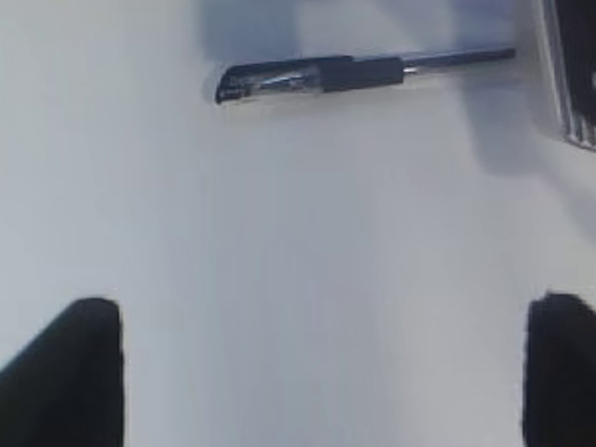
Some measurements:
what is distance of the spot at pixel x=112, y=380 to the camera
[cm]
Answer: About 11.5 centimetres
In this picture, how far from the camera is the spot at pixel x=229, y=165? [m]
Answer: About 0.337 metres
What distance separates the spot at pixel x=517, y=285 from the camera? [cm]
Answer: About 36.1 centimetres
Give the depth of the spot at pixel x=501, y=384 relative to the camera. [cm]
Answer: About 35.8 centimetres
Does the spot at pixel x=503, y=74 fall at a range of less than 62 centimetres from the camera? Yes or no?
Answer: Yes
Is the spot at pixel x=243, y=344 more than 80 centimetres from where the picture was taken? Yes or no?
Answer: No
